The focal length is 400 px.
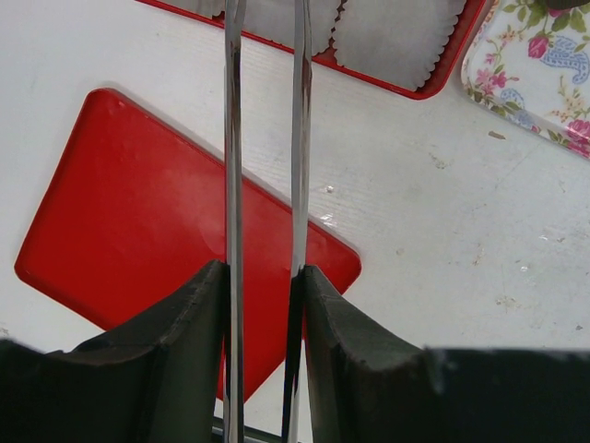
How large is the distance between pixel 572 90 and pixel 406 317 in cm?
20.7

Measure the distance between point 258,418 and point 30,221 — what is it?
29.0 centimetres

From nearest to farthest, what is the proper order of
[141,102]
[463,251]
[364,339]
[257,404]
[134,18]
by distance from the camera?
[364,339] < [134,18] < [141,102] < [463,251] < [257,404]

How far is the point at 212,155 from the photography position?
306 mm

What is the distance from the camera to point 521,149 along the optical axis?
0.291 m

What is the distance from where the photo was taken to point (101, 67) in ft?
0.946

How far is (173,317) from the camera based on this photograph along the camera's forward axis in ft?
0.291

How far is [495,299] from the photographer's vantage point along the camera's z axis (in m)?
0.337

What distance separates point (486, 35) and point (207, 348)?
26.5 centimetres

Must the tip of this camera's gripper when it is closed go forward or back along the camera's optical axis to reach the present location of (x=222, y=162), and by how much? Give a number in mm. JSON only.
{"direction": "forward", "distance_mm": 158}

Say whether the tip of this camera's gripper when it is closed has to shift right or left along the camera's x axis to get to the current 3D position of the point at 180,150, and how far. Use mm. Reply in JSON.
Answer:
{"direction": "left", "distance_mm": 77}

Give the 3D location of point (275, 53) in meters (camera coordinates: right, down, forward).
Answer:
(-0.014, -0.117, 0.279)

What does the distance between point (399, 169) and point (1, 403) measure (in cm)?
29.4

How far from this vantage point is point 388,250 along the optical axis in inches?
12.89

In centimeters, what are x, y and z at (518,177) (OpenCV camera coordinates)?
(16.4, -3.2, 29.9)

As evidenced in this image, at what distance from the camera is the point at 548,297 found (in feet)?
1.093

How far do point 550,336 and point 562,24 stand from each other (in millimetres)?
245

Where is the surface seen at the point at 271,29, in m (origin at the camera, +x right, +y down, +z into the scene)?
(-0.016, -0.126, 0.262)

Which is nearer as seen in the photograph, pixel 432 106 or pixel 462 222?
pixel 432 106

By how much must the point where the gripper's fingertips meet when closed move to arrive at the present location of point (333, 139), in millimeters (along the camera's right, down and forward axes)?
(40, -79, 149)

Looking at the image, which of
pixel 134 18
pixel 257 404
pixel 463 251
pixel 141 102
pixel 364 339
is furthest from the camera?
pixel 257 404

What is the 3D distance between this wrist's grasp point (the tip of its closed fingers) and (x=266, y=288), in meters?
0.199

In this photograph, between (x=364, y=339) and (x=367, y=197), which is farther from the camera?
(x=367, y=197)

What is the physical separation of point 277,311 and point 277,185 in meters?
0.113

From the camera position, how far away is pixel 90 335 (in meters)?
0.382

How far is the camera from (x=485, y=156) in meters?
0.295

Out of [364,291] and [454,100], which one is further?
[364,291]
